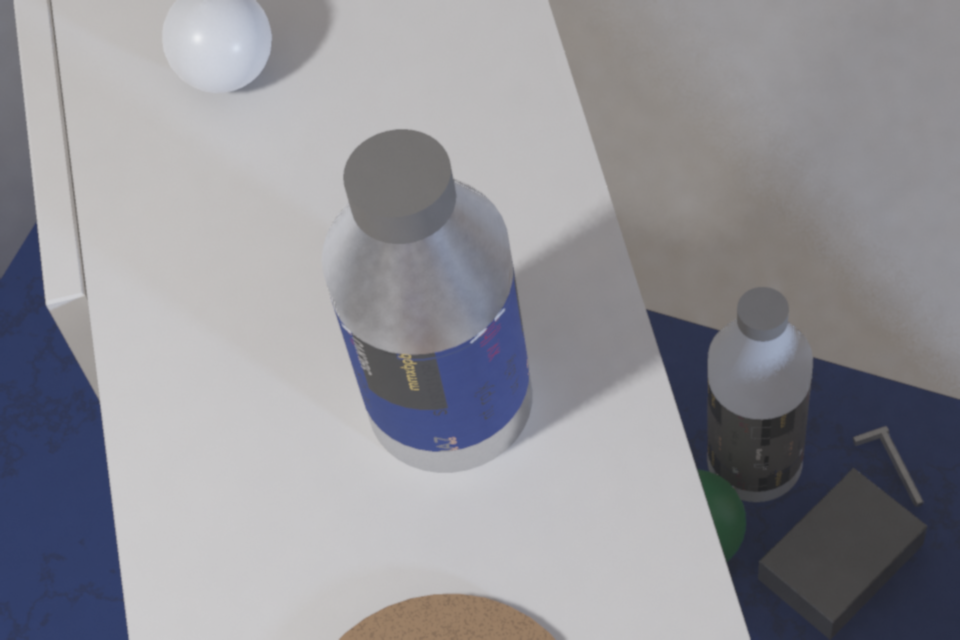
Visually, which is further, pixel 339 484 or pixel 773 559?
pixel 773 559

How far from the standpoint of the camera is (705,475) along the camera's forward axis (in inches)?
46.65

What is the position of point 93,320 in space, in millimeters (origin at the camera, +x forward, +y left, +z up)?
(652, 135, 0)

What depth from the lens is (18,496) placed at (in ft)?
4.25

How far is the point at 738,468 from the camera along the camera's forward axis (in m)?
1.20

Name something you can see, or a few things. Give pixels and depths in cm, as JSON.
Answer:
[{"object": "ball", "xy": [216, 42], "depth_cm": 66.8}, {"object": "bottle", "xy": [428, 306], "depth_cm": 52.8}]

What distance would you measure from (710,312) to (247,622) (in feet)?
5.62

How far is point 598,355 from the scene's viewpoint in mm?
624

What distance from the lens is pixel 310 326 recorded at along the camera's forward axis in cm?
64.1

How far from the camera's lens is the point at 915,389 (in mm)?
1269

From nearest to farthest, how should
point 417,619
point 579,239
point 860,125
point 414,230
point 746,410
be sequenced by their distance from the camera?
point 414,230
point 417,619
point 579,239
point 746,410
point 860,125

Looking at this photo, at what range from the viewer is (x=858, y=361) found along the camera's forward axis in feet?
7.23

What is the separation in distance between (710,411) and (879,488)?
124 millimetres

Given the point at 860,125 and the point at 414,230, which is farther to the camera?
the point at 860,125

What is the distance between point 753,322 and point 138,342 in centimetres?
52.2

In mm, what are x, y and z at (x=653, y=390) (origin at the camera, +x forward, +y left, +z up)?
(615, -57, -23)

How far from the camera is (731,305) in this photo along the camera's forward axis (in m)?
2.26

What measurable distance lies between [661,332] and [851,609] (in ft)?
0.81
